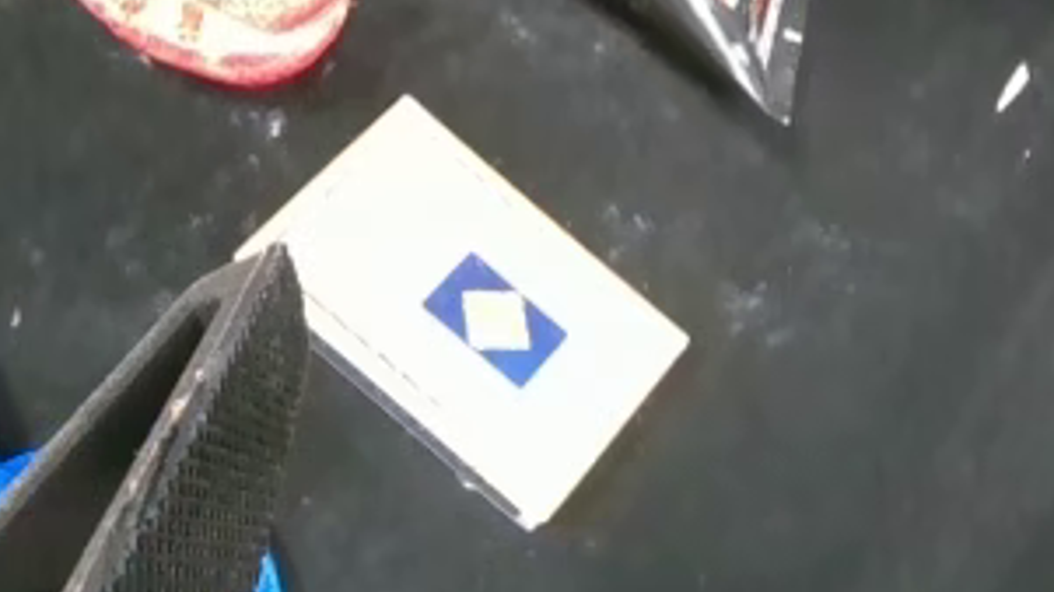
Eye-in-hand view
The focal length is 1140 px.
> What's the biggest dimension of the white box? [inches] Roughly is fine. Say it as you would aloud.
Four inches
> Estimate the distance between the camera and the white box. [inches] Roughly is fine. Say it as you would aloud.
Eleven inches
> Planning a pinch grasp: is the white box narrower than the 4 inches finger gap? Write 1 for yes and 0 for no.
1
